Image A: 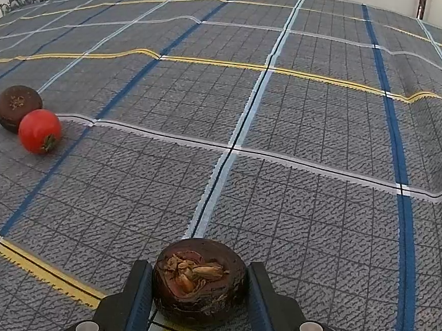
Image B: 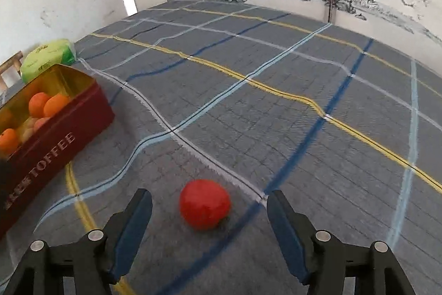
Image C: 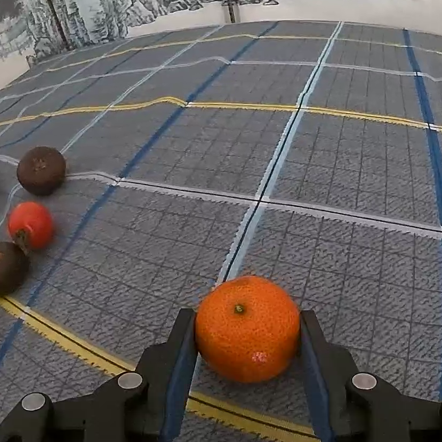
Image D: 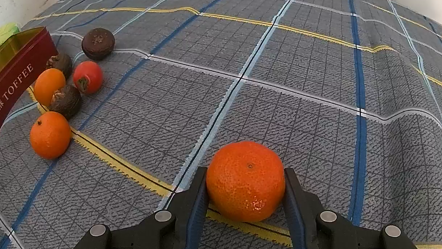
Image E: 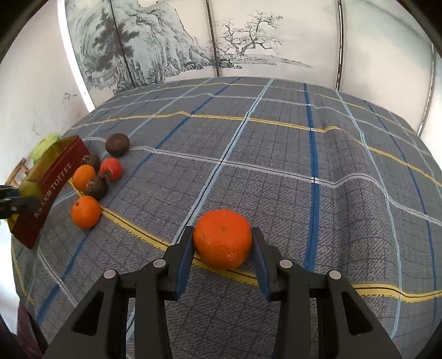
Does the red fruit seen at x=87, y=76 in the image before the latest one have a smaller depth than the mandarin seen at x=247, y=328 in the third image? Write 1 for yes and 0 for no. 0
